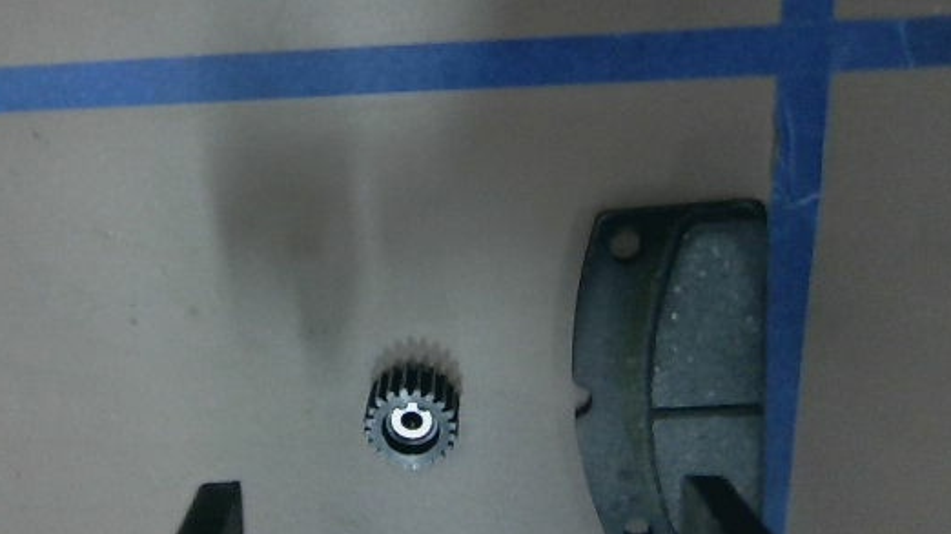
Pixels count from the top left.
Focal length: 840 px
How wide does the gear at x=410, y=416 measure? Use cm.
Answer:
2.1 cm.
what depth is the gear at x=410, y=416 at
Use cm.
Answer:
19.5 cm.
